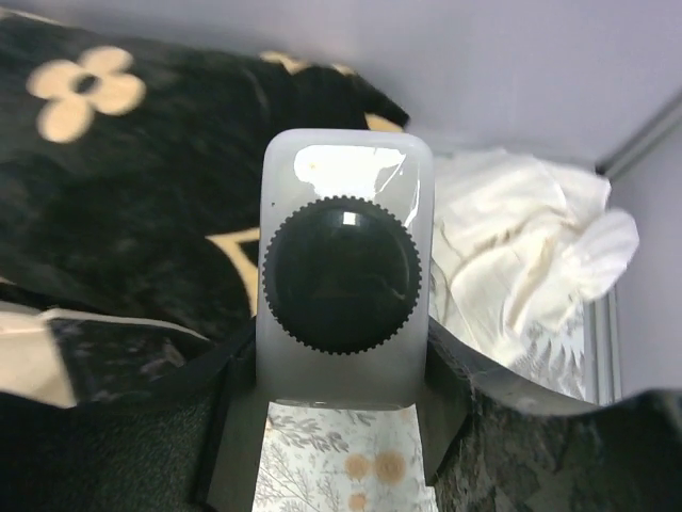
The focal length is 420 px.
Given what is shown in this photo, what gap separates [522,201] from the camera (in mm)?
542

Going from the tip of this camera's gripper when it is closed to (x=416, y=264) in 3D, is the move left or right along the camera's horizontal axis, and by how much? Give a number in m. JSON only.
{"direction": "right", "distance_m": 0.018}

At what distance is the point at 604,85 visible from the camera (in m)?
0.52

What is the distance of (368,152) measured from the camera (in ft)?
0.34

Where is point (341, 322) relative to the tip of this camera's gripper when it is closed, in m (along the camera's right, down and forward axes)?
(0.000, -0.004, -0.050)

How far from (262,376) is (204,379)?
0.03 meters

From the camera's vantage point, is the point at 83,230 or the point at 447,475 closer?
the point at 447,475

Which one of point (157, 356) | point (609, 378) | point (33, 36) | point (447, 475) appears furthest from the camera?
point (609, 378)

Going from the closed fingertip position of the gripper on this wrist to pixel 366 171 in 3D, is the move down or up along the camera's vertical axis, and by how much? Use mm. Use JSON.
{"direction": "up", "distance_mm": 41}

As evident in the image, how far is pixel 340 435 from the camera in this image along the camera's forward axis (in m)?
0.53

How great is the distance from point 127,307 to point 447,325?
1.241 feet

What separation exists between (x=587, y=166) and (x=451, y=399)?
72.1cm

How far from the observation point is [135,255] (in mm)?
392

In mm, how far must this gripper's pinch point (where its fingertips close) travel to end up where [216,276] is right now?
269

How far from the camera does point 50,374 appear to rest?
0.39m

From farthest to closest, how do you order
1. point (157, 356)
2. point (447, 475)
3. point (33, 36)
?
point (33, 36) > point (157, 356) > point (447, 475)

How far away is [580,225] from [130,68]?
0.54 metres

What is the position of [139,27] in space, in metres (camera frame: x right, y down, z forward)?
(-0.267, -0.303, 0.534)

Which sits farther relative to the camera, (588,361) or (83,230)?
(588,361)

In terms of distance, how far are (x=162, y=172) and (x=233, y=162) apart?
0.06 m

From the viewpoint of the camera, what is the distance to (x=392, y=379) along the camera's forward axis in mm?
105

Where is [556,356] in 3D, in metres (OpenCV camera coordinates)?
(0.286, 0.129, 0.559)

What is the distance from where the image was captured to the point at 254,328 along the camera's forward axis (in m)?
0.12

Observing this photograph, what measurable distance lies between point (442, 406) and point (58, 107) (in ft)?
1.48

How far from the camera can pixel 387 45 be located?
20.14 inches

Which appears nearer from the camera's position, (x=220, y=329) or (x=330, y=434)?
(x=220, y=329)

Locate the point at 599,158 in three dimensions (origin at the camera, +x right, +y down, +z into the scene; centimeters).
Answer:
(40.5, -16.3, 65.7)
